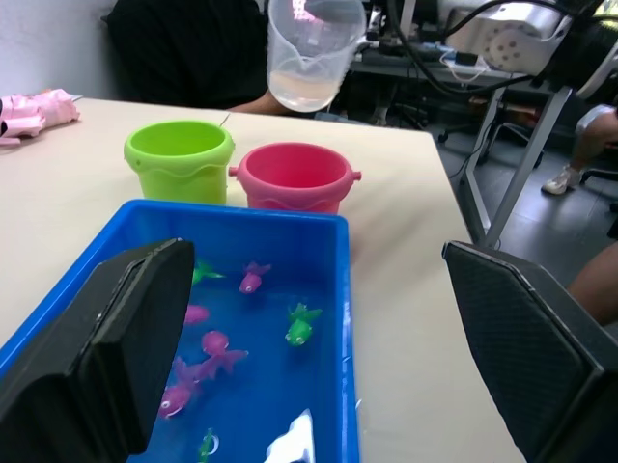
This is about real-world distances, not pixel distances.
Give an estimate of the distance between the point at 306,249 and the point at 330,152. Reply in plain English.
The direct distance between the point at 306,249 and the point at 330,152 works out to 4.7 in.
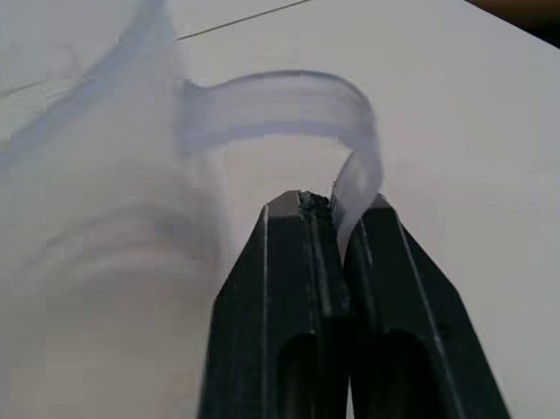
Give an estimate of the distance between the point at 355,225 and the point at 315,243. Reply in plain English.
The direct distance between the point at 355,225 and the point at 315,243 works out to 0.3 in.
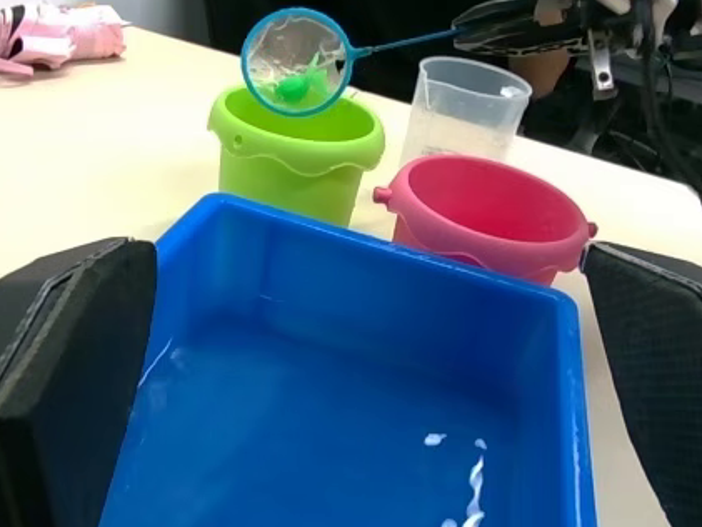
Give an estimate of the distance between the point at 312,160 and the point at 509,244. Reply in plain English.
The direct distance between the point at 312,160 and the point at 509,244 works out to 4.8 in.
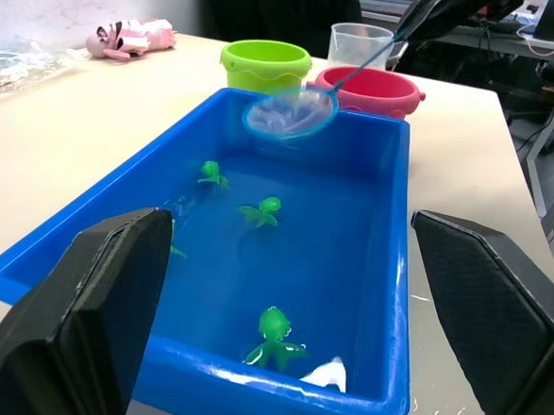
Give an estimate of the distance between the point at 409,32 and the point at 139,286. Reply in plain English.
The direct distance between the point at 409,32 and the point at 139,286 works out to 11.5 in.
